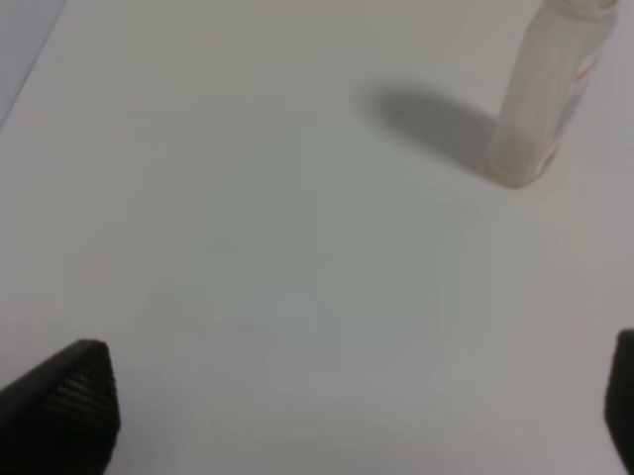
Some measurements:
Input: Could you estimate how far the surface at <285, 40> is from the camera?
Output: 56.1 centimetres
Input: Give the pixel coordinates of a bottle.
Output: <545, 99>
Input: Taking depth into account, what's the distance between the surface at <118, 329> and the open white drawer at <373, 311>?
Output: This image doesn't seem to have an open white drawer in it.
